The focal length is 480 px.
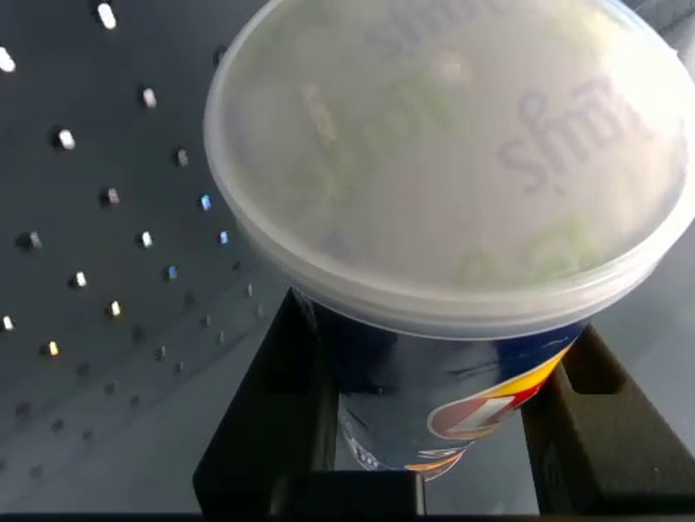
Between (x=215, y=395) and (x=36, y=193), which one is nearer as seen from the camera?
(x=36, y=193)

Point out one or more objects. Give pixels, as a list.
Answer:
- frosted white plastic lid [459,145]

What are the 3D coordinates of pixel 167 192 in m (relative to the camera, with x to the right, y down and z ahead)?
(-0.069, -0.026, 0.189)

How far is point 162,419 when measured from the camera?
0.825 feet

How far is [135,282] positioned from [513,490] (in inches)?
7.62

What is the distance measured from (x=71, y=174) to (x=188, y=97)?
0.046m

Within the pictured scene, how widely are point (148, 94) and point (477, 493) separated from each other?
21.2cm

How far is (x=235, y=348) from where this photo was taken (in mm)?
268

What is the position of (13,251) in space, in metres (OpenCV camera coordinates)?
(-0.111, -0.003, 0.166)

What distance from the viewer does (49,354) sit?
0.202 metres

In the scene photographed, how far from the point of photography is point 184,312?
0.235m

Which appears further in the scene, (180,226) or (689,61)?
(689,61)

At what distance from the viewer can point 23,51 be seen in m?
0.133

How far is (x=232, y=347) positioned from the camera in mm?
269

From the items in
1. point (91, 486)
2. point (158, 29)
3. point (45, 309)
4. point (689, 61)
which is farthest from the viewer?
point (689, 61)

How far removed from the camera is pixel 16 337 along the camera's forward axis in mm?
188

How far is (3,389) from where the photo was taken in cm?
19.8

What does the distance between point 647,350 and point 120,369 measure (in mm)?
271
